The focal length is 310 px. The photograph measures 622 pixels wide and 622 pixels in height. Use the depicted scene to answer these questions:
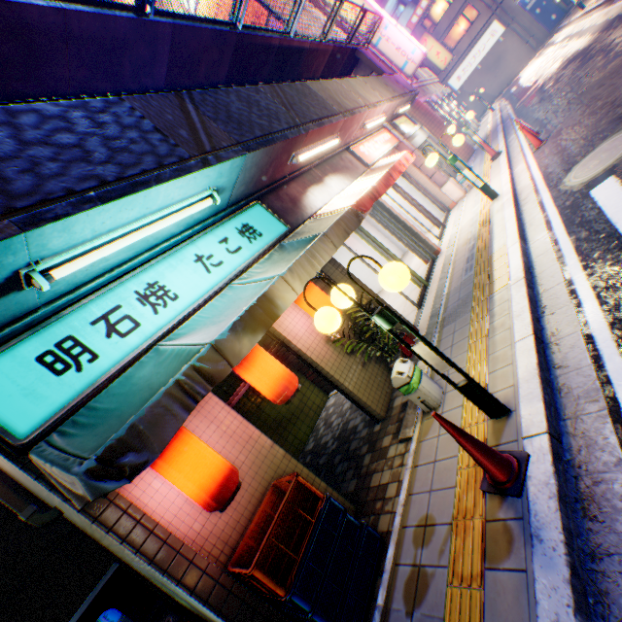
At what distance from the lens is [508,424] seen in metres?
3.06

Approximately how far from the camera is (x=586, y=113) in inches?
309

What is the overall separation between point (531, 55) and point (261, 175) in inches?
1683

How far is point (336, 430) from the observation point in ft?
21.9

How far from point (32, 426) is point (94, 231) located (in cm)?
168

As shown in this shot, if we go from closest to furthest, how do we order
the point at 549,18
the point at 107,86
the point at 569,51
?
the point at 107,86 → the point at 569,51 → the point at 549,18

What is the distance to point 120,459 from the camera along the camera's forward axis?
2.07 m

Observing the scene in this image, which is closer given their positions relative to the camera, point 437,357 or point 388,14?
point 437,357

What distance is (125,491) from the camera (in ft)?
10.2

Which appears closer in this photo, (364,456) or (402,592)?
(402,592)

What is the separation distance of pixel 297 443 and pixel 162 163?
6574mm

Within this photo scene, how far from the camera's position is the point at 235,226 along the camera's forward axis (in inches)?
190

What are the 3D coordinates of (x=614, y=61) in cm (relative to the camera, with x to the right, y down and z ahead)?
(861, -706, 881)

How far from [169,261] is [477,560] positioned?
4252mm

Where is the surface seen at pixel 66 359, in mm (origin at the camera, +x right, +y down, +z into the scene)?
(-2200, 433, 2799)

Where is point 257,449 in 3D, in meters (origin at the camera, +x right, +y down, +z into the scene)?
(-0.69, 1.76, 3.95)

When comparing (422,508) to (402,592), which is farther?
(422,508)

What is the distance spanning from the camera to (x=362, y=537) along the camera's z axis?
3264 mm

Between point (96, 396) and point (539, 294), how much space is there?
553 centimetres

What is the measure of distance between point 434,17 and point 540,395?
1814 inches

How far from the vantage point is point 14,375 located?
8.39ft

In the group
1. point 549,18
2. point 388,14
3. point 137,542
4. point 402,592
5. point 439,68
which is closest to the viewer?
point 137,542

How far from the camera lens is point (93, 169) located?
9.22 feet
